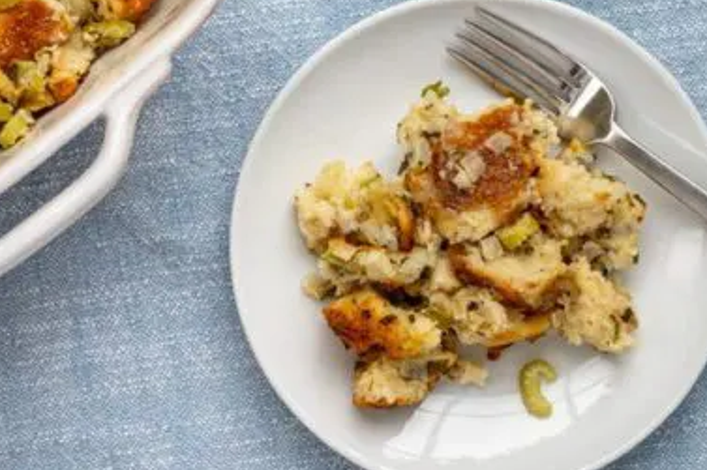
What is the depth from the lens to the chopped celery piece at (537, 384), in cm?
90.0
